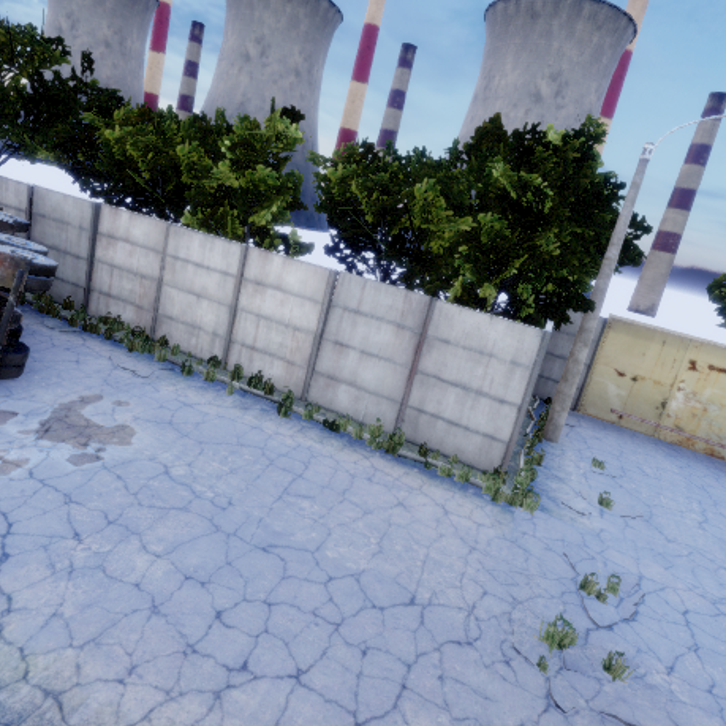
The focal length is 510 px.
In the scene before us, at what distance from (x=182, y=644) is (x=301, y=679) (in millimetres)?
1446

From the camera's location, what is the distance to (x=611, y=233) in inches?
618

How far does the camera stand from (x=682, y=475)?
16.0 metres

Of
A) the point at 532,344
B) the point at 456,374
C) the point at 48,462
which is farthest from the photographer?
the point at 456,374

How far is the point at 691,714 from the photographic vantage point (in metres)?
7.20

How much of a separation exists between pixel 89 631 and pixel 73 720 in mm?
1031

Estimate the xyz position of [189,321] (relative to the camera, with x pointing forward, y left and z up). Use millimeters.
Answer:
(15095, 5253, 1287)

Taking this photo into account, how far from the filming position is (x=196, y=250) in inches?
571

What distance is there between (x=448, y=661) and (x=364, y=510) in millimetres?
3248

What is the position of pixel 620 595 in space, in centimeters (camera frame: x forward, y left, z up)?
(931, -449, -401)

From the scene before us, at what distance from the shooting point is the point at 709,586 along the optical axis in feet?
33.9

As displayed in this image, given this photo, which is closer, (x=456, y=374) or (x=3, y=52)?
(x=456, y=374)

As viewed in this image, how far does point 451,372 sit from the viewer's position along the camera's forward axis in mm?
12502

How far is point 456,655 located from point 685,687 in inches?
134

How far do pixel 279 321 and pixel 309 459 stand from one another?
4.47 m

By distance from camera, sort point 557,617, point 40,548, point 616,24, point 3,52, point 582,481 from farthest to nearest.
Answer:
1. point 616,24
2. point 3,52
3. point 582,481
4. point 557,617
5. point 40,548

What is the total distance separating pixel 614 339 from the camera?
18.9 meters

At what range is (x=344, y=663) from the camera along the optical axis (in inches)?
257

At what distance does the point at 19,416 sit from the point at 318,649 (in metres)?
7.40

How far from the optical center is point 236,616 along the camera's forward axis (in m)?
6.78

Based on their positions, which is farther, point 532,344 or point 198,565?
point 532,344

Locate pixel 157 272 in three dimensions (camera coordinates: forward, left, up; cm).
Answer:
(1523, 632, 281)

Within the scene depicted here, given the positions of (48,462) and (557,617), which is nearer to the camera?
(557,617)
